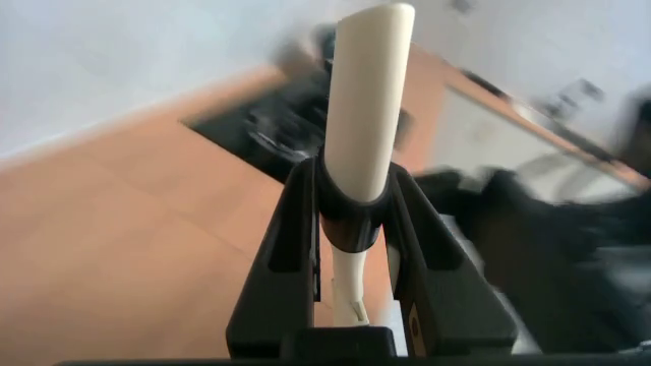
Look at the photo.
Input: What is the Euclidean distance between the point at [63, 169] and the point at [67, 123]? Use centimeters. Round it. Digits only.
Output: 8
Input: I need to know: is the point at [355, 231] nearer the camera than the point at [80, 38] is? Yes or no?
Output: Yes
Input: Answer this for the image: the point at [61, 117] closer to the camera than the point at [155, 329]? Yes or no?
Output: No
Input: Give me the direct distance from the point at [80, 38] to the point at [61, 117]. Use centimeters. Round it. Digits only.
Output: 13
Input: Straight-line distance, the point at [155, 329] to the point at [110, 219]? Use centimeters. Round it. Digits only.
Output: 19
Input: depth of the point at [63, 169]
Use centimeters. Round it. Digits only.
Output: 52
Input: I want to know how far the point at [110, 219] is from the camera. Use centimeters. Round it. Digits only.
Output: 49
